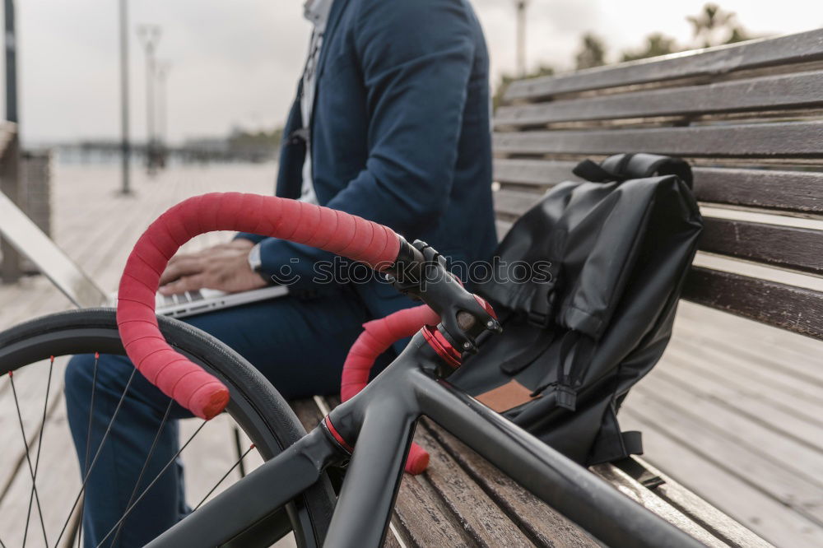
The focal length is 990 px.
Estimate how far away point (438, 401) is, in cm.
89.8
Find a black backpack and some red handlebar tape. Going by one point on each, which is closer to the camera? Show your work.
Black backpack: pixel (588, 302), depth: about 124.3 cm
Red handlebar tape: pixel (238, 220), depth: about 84.0 cm
Compare the depths: 84.0 < 124.3
Closer: red handlebar tape
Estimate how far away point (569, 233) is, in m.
1.32
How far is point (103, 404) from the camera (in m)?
1.31
